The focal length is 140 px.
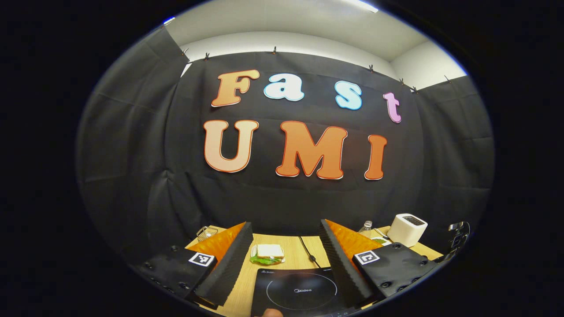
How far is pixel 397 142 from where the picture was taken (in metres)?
0.70

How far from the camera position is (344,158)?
694 mm

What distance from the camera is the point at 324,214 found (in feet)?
2.30

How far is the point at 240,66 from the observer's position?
2.362 ft

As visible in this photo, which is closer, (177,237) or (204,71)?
(177,237)

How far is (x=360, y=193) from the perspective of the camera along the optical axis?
70.3 cm

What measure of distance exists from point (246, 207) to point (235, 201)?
73 mm

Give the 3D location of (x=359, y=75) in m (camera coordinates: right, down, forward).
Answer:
(0.557, -0.674, 0.710)

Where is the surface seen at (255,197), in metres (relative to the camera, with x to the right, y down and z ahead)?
(-0.131, 0.224, 0.694)

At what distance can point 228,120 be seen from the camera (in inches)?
27.35

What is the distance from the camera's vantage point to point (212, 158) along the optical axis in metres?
0.68

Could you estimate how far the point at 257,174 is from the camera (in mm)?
690

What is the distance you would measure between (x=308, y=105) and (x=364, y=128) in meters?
0.36

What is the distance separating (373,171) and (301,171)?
0.45 metres

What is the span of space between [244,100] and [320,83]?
1.505ft

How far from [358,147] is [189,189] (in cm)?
100.7

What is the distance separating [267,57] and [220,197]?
1.06 m

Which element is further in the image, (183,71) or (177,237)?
(183,71)

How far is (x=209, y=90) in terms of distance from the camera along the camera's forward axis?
0.70 metres

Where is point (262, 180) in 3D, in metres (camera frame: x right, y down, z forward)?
(-0.094, 0.117, 0.692)
